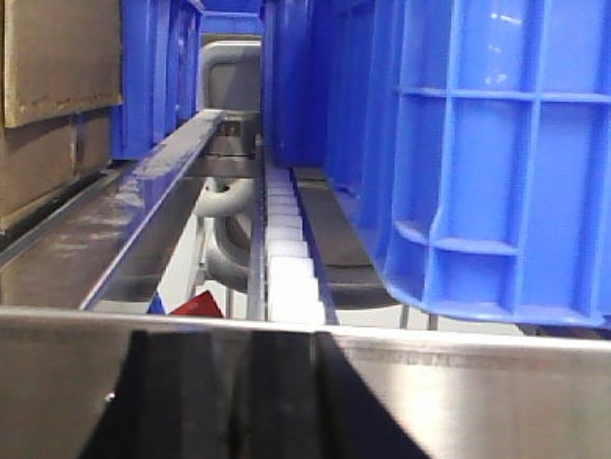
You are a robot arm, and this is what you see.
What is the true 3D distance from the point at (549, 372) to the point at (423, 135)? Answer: 4.3 in
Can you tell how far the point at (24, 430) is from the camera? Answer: 9.1 in
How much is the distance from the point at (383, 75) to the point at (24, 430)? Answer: 9.6 in
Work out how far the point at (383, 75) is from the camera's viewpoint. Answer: 15.4 in
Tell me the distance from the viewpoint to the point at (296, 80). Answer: 28.9 in
